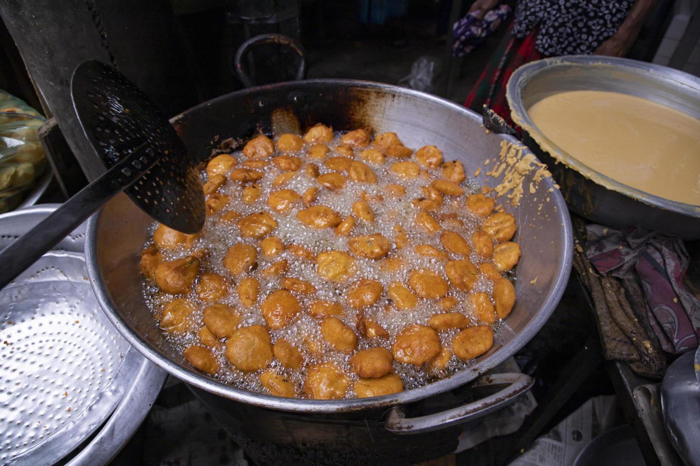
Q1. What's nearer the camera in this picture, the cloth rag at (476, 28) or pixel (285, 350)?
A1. pixel (285, 350)

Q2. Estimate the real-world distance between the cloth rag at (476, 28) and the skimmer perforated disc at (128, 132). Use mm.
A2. 870 mm

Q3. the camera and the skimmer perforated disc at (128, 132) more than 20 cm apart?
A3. yes

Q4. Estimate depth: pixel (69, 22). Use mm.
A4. 537 mm

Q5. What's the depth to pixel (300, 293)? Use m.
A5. 0.498 m

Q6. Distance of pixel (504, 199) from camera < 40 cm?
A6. no

